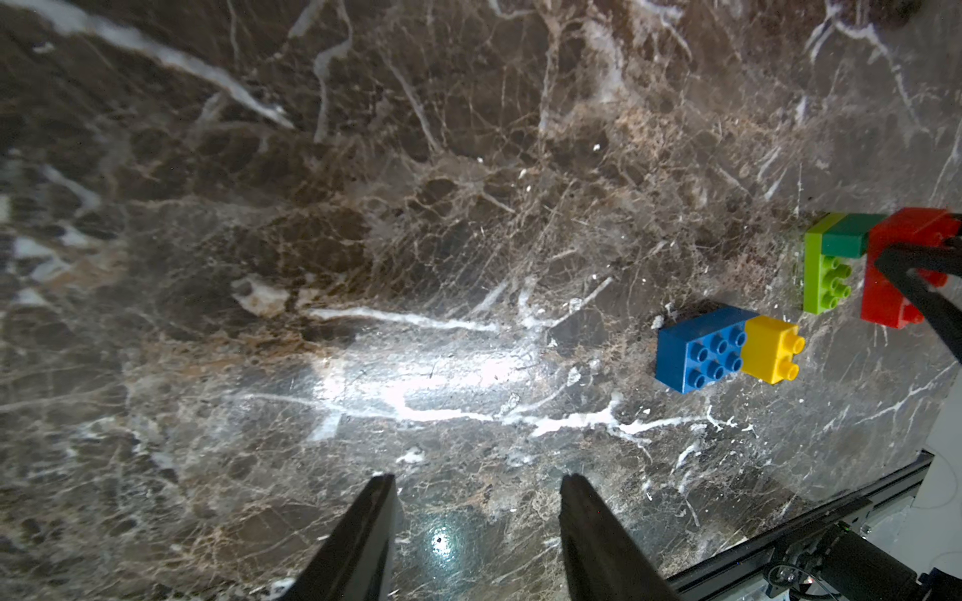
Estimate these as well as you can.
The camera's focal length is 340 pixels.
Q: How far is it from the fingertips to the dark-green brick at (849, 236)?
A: 28.6 centimeters
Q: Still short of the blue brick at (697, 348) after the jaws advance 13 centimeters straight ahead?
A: no
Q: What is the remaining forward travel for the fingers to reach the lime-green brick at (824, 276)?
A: 16.2 centimeters
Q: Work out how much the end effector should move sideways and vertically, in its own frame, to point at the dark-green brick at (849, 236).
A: 24.2 centimeters to the right, 2.5 centimeters up
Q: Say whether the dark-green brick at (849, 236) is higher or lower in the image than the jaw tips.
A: higher
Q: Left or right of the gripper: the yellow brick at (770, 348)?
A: right
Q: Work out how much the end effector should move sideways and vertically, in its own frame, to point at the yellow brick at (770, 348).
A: 16.8 centimeters to the right, 2.1 centimeters down
